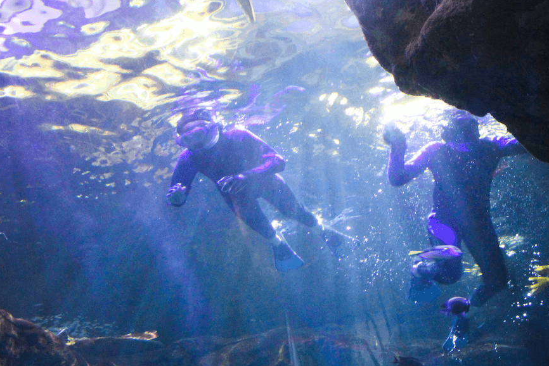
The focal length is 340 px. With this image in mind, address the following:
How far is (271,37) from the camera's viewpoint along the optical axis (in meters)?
9.28

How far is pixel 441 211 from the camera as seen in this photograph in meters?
7.12

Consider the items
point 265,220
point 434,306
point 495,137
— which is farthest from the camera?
point 434,306

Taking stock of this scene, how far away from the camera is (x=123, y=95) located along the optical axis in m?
9.55

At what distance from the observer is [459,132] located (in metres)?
6.86

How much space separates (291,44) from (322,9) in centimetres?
134

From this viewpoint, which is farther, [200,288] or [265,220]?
[200,288]

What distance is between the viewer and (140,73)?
9106 mm

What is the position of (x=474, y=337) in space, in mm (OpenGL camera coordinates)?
(5551, -4302, -9331)

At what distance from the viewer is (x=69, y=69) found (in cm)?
825

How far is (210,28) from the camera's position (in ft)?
27.6

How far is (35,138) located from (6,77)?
6.23 ft

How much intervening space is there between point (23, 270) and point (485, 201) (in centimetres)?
1349

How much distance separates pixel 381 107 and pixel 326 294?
8293 millimetres

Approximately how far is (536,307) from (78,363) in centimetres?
1222

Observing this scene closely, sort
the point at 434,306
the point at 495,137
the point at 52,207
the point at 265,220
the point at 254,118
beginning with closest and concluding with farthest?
the point at 495,137 < the point at 265,220 < the point at 52,207 < the point at 254,118 < the point at 434,306

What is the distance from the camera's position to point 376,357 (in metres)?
8.63

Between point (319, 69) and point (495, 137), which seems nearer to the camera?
point (495, 137)

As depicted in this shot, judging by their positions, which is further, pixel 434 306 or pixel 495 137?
pixel 434 306

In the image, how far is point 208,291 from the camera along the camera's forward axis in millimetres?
12245

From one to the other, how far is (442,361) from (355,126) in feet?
29.9

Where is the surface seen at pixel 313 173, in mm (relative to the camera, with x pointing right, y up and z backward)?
(1902, 453, -16420)

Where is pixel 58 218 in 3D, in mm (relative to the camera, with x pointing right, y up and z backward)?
(-6993, -1134, -10782)
